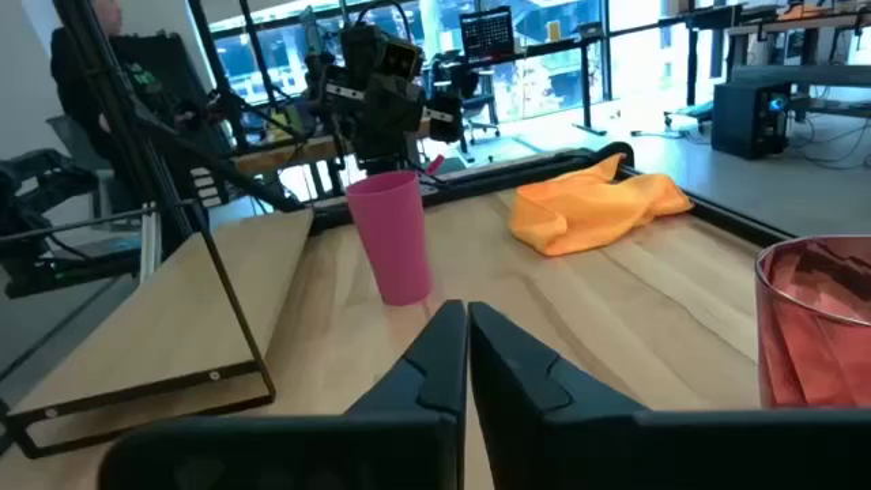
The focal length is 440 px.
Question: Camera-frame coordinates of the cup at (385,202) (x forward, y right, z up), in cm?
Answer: (42.7, -4.5, 4.1)

